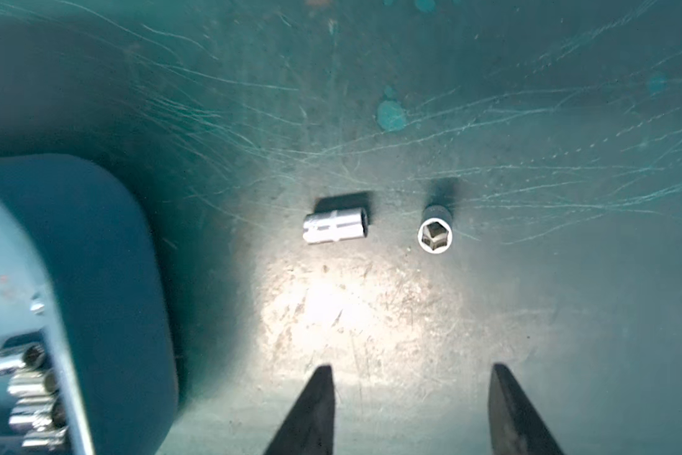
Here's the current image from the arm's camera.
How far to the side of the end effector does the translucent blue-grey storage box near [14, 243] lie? Left by 12.3 cm.
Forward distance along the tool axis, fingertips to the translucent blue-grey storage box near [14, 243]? Roughly 4.2 cm.
